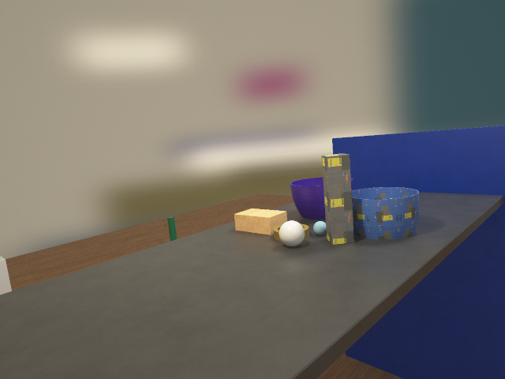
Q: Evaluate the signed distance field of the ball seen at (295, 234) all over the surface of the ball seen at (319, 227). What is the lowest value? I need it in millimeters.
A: 62 mm
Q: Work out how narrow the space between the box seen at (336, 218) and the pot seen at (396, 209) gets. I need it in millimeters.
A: 12 mm
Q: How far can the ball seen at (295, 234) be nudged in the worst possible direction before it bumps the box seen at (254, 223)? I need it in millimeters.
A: 96 mm
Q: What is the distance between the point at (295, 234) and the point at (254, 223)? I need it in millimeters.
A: 215 mm
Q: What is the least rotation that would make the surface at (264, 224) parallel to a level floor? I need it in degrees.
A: 90°
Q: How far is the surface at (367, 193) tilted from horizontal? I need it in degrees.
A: 89°
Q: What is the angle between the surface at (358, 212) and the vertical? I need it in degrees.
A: 3°
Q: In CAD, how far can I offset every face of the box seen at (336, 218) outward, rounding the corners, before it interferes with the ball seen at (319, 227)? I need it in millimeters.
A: 19 mm
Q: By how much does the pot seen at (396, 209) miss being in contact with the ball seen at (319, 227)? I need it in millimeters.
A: 61 mm
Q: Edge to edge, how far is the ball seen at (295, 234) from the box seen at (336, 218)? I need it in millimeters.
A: 64 mm
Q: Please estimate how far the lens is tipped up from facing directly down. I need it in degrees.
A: 82°
